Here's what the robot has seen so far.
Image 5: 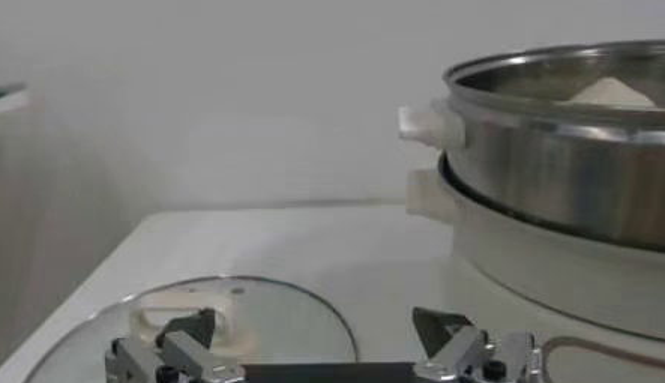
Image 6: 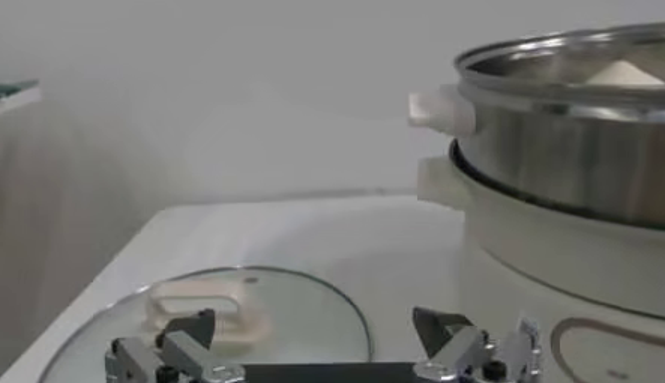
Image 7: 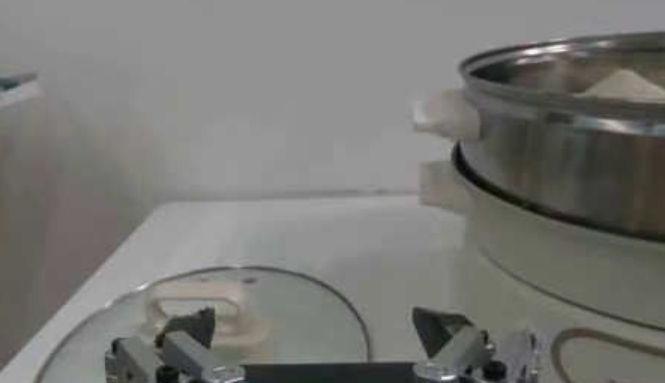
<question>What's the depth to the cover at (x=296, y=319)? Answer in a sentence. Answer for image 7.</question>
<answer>Its depth is about 45.0 cm.</answer>
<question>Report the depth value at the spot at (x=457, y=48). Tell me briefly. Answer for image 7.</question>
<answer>About 65.0 cm from the camera.</answer>
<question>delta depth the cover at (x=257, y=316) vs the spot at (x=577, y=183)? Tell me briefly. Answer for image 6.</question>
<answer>By about 13.3 cm.</answer>
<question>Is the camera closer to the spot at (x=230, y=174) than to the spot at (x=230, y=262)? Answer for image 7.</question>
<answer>No.</answer>
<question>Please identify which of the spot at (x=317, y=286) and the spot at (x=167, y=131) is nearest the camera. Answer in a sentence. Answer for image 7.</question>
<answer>The nearer one is the spot at (x=317, y=286).</answer>
